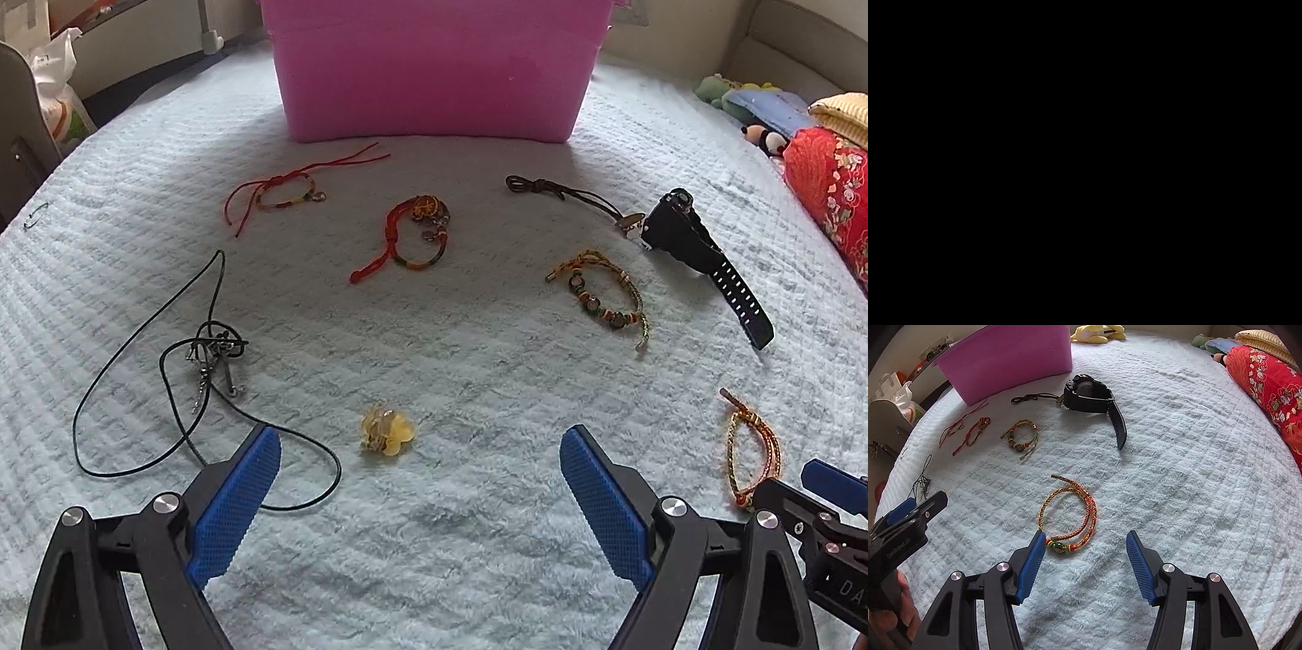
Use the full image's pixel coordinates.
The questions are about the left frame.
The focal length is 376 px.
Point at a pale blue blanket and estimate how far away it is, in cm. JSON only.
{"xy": [452, 576], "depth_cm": 11.6}
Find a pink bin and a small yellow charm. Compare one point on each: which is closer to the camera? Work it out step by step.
Pink bin: at (434, 61), depth ≈ 27.1 cm
Small yellow charm: at (386, 429), depth ≈ 14.9 cm
Depths: 14.9 < 27.1
Answer: small yellow charm
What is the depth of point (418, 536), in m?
0.125
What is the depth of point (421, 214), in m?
0.244
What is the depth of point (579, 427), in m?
0.108
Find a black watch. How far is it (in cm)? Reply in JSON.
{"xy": [703, 257], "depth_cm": 21.2}
